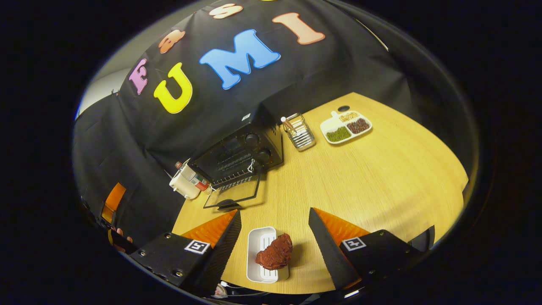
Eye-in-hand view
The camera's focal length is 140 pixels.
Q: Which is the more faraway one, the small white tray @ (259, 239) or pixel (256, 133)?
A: pixel (256, 133)
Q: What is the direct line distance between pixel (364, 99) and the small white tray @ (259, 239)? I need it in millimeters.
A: ~688 mm
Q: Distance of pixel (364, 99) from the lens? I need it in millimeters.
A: ~450 mm
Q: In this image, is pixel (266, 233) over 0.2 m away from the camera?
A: yes
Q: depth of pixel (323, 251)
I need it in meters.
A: ~0.081 m
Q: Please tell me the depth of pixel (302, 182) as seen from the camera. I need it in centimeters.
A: ~34.0 cm
